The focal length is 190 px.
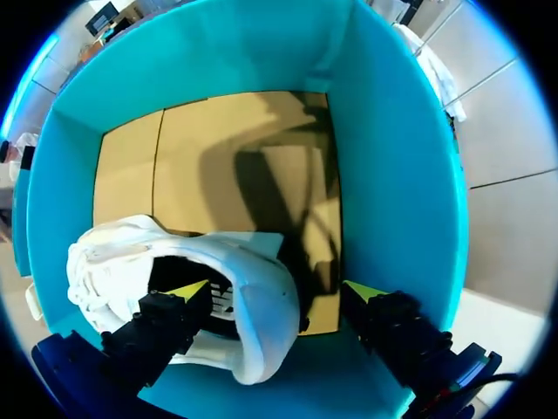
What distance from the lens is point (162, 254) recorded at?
88 millimetres

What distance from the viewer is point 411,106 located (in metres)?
0.060

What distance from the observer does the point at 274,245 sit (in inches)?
5.96

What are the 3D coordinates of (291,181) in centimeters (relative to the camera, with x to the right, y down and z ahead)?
(1.4, -3.2, 18.2)

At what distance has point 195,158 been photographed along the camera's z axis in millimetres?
184

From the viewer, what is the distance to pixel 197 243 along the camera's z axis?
0.098 m

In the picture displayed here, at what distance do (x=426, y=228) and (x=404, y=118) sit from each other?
0.056 meters

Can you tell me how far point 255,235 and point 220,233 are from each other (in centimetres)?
3.5

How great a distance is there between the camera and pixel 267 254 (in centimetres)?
13.6

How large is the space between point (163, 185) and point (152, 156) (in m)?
0.046

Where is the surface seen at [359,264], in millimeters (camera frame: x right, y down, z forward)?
(68, 42, 138)

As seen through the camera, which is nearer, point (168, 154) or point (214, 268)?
point (214, 268)

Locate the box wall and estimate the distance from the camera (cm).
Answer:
(392, 175), 8.9 cm

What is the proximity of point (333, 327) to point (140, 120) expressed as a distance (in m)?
0.370

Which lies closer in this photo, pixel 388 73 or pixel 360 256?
pixel 388 73

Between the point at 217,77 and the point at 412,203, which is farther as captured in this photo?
the point at 217,77

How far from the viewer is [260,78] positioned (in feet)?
0.532

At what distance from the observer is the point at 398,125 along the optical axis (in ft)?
0.244
